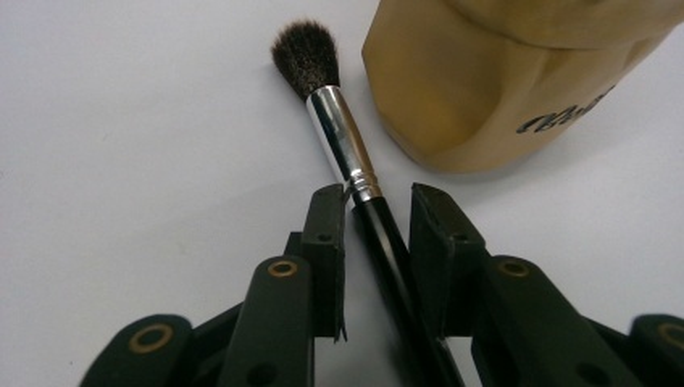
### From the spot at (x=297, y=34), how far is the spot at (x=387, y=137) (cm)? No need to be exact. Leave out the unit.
5

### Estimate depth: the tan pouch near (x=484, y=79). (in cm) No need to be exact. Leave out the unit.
8

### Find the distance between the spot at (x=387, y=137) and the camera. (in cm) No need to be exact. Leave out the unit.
13

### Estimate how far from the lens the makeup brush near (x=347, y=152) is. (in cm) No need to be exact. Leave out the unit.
12

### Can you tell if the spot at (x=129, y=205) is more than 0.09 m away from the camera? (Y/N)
Y

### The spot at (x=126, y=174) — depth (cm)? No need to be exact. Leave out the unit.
12

